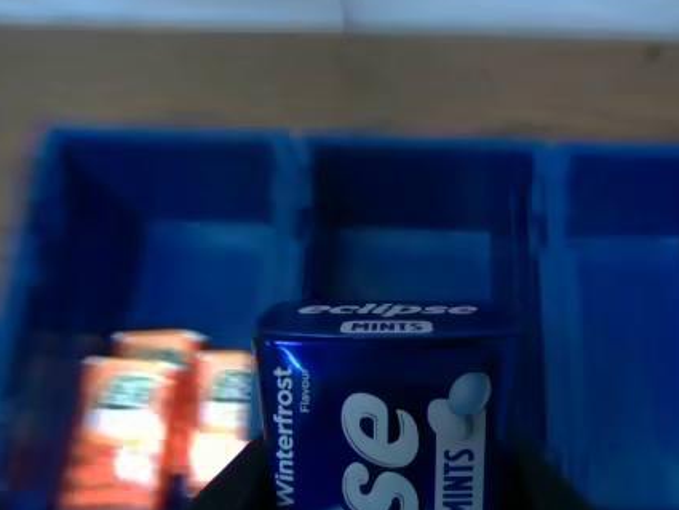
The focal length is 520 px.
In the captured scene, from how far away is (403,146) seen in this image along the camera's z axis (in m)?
0.208

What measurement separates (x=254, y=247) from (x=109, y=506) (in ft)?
0.435

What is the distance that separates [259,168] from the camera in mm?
231

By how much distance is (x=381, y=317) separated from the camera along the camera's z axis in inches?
2.48

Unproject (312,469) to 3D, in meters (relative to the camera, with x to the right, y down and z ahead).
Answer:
(-0.003, 0.026, 0.062)

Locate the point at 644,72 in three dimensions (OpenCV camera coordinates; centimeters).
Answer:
(18.7, -11.2, 30.3)

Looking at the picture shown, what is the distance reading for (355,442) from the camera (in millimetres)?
61

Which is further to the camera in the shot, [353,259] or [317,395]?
[353,259]

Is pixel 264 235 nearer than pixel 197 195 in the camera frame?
No

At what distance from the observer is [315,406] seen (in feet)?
0.202

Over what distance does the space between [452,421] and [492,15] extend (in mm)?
308

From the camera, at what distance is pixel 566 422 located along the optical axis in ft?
0.536

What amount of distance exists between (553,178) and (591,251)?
0.290 ft

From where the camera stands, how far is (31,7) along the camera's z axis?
34.8 centimetres

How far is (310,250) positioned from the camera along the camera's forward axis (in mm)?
202

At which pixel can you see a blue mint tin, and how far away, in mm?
(381, 435), 60 mm

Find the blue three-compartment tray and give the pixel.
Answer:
(420, 144)
